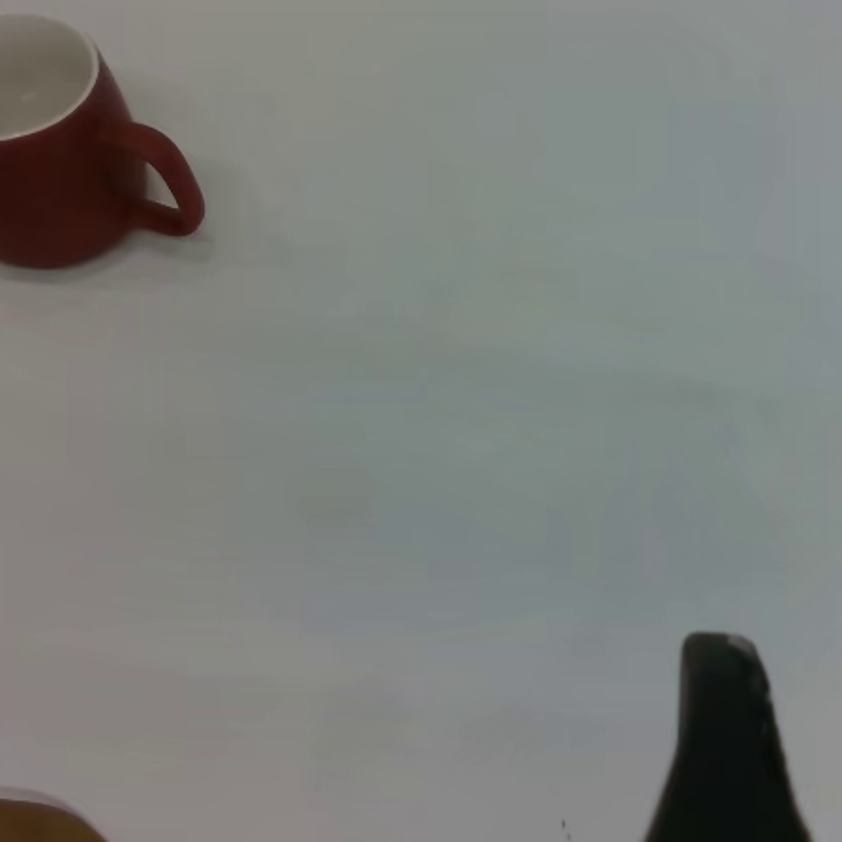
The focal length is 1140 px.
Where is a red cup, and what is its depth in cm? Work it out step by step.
Location: (47, 156)
Edge pixels: (75, 30), (75, 263)
Size in pixels = 263 - 30 = 233 px
Actual size: about 10.6 cm
Distance from the camera = focal length * actual size / size in pixels = 1140 * 10.6 / 233 = 51.9 cm
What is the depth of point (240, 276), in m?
0.561
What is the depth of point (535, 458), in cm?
52.3
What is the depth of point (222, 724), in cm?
45.2
